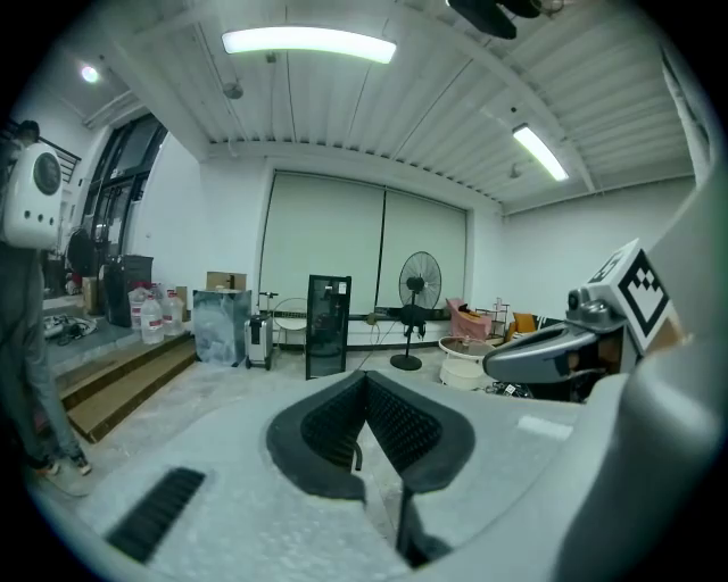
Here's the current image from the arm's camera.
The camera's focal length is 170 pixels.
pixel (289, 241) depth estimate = 234 centimeters
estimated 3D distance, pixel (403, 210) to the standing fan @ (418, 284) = 145 centimeters
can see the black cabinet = YES
